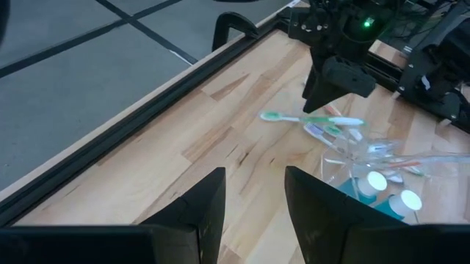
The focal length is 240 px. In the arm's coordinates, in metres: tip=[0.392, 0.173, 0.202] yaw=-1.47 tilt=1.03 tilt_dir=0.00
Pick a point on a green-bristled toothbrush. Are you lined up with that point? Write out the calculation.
Green-bristled toothbrush: at (272, 116)
Going straight down, the gripper lands at: (217, 262)
Error right in the picture ≈ 0.083 m
Error up in the picture ≈ 0.228 m
Picture right, in the arm's axes = (cos(yaw), sin(yaw)) = (cos(-1.47), sin(-1.47)) = (0.101, -0.995)
Picture up, in the arm's axes = (-sin(yaw), cos(yaw)) = (0.995, 0.101)
Move = error right * picture right + error up * picture up = 0.083 * (0.101, -0.995) + 0.228 * (0.995, 0.101) = (0.235, -0.060) m
Target = tip + move = (0.392, 0.173) + (0.235, -0.060) = (0.627, 0.113) m
Length of the move = sqrt(0.235^2 + (-0.060)^2) = 0.243 m
Lined up (within 0.02 m)? 0.243 >= 0.02, so no
